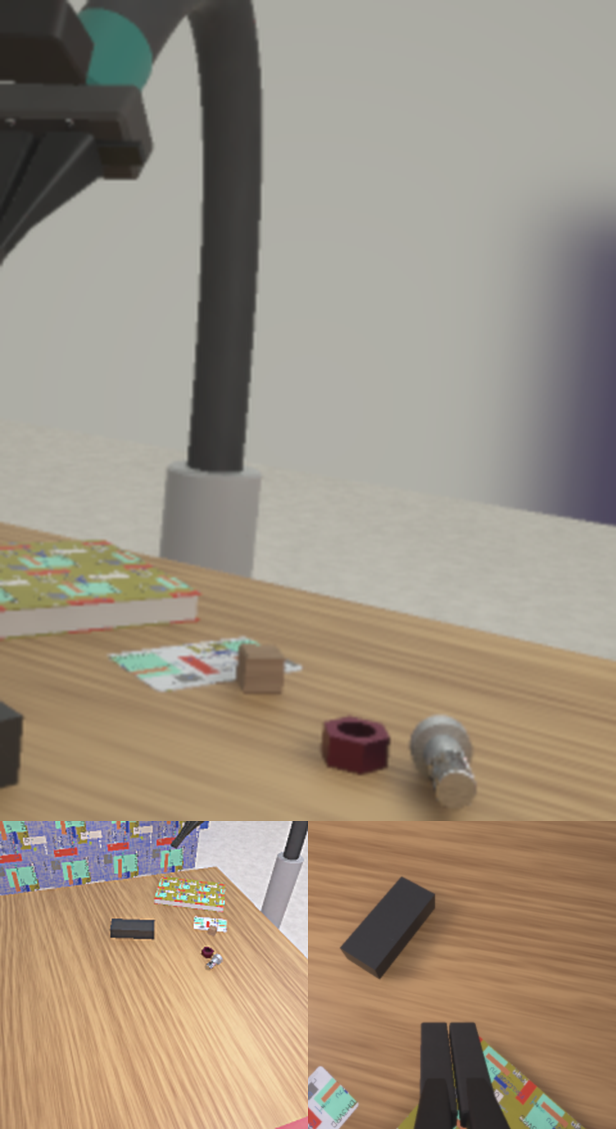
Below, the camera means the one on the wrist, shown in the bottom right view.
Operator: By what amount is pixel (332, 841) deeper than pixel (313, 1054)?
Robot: 104 mm
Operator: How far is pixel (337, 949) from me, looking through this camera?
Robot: 309 mm
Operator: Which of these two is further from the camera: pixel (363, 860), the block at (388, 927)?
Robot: pixel (363, 860)
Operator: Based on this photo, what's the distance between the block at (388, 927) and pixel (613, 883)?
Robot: 280 mm
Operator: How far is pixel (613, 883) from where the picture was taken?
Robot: 374 mm
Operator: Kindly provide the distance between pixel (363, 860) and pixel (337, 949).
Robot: 131 mm
